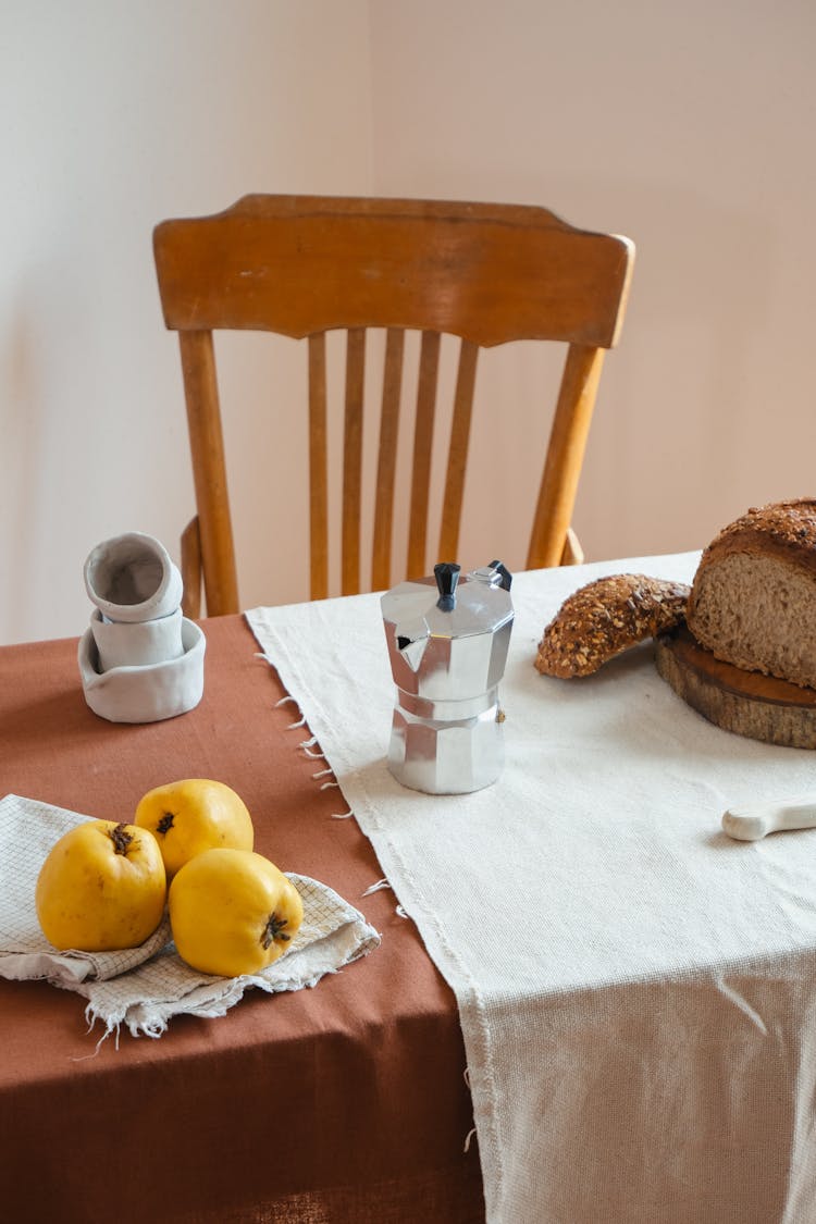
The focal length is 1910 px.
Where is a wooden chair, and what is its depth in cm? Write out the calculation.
Location: (395, 297)
Endpoints: (186, 397), (627, 291)
Apparent size = √((627 - 186)² + (397 - 291)²) = 454 px
Actual size ≈ 43.7 cm
Depth = focal length × actual size / apparent size = 1910 × 43.7 / 454 = 183.8 cm
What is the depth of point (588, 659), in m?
1.409
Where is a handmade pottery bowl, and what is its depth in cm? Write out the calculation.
Location: (145, 682)
Endpoints: (84, 691), (204, 672)
Apparent size = √((204 - 84)² + (691 - 672)²) = 121 px
Actual size ≈ 8.7 cm
Depth = focal length × actual size / apparent size = 1910 × 8.7 / 121 = 137.3 cm
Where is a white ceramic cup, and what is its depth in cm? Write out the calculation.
Location: (133, 579)
Endpoints: (87, 557), (180, 601)
Apparent size = √((180 - 87)² + (601 - 557)²) = 103 px
Actual size ≈ 7.4 cm
Depth = focal length × actual size / apparent size = 1910 × 7.4 / 103 = 137.2 cm
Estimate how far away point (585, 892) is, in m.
1.182
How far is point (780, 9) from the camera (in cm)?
207.3
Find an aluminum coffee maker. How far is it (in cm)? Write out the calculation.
Location: (448, 678)
Endpoints: (441, 793), (455, 566)
Apparent size = √((455 - 441)² + (793 - 566)²) = 227 px
Actual size ≈ 15.0 cm
Depth = focal length × actual size / apparent size = 1910 × 15.0 / 227 = 126.2 cm
